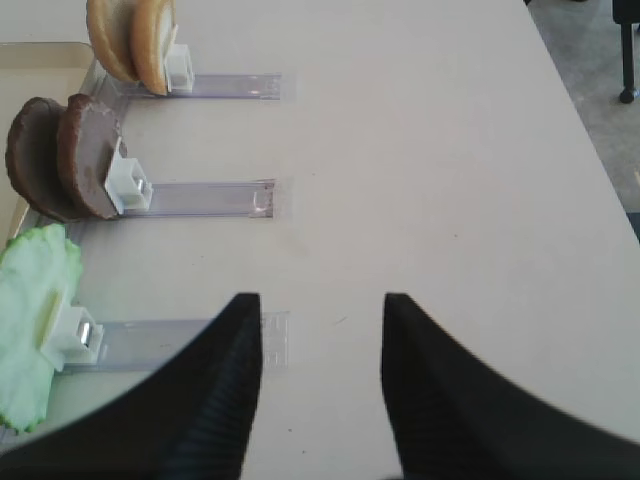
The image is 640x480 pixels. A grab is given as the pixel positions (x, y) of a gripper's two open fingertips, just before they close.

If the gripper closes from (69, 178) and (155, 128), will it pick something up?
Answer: No

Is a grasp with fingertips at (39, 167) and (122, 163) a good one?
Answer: Yes

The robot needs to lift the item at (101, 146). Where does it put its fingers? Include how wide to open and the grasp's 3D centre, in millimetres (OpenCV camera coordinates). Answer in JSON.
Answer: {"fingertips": [[37, 159], [130, 149]], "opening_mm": 63, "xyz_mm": [-168, -50, 347]}

